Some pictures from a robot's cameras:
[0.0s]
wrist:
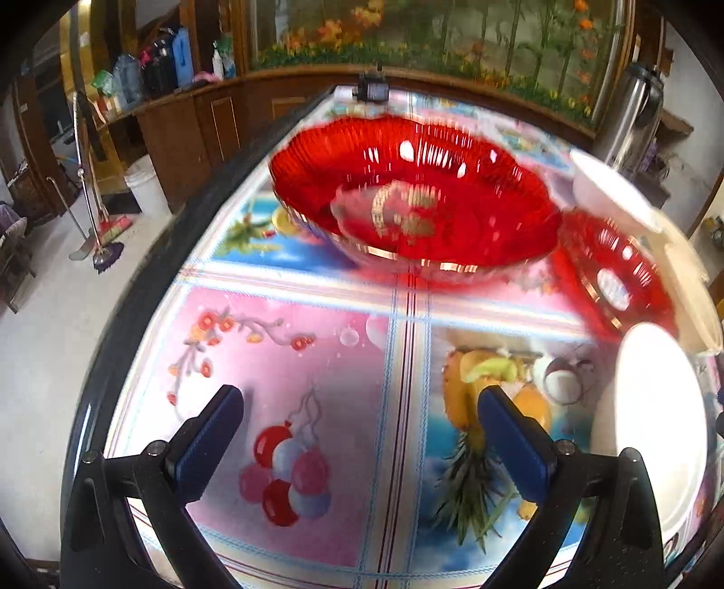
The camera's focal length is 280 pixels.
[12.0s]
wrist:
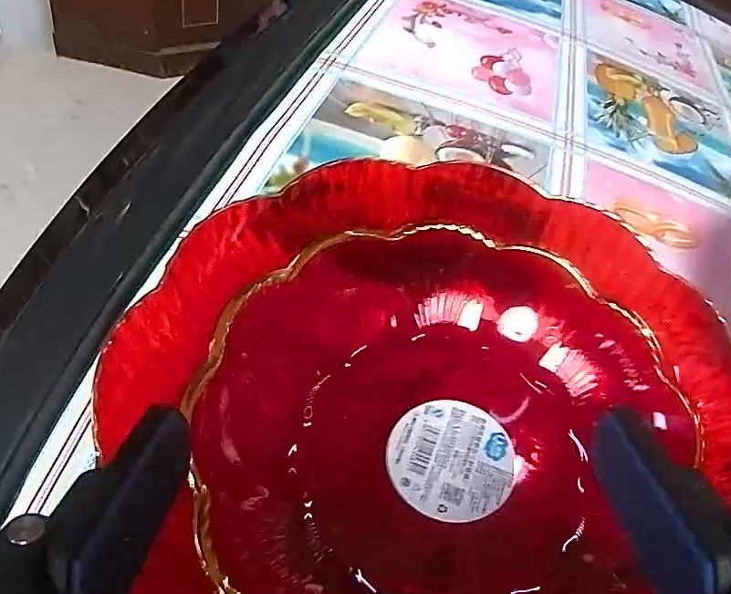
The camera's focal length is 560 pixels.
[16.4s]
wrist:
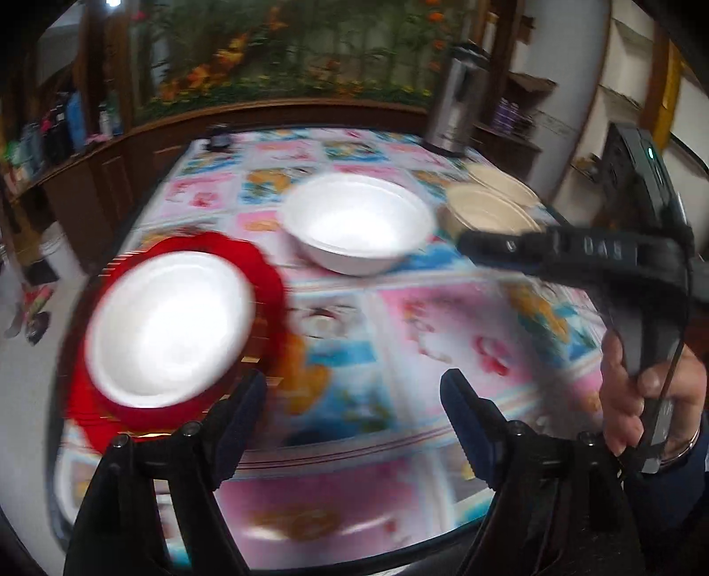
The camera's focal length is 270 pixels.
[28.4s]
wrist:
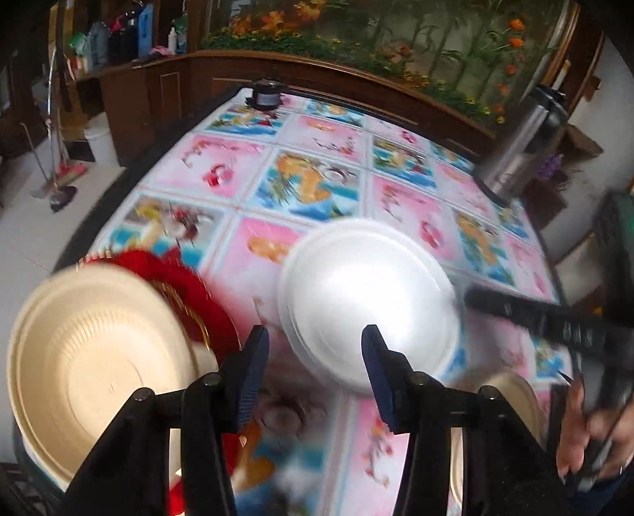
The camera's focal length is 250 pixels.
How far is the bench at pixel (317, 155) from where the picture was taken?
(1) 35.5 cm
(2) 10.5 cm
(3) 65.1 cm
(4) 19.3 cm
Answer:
1
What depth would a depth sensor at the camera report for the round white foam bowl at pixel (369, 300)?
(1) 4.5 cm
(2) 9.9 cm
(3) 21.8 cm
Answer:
3
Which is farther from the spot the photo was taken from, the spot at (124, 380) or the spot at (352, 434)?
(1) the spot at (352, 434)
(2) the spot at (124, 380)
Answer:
1
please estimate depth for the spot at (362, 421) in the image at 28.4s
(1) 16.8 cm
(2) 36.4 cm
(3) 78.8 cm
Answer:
1
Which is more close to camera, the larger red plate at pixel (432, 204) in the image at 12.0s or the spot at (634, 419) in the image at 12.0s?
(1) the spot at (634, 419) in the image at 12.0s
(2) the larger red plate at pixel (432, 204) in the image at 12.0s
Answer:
1
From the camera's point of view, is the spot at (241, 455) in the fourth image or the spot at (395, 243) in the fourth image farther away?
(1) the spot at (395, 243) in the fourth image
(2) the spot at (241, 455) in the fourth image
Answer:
1
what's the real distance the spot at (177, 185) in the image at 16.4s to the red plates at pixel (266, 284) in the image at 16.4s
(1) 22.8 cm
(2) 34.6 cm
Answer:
2
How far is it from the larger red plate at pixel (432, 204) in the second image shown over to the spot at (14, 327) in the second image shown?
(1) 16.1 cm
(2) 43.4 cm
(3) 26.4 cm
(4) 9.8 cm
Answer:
1
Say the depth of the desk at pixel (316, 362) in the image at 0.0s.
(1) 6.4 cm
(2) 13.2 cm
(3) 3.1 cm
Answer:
2
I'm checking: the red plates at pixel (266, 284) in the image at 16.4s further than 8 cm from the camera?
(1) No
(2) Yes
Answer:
2
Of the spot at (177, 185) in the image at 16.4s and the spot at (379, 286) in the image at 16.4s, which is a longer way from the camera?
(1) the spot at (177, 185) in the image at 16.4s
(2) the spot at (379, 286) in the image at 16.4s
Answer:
1
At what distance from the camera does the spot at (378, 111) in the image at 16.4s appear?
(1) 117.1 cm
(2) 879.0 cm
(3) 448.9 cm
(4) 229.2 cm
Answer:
1
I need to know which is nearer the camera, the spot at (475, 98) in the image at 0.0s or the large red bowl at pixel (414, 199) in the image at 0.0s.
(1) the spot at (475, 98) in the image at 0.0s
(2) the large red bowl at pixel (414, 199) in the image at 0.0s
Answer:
2
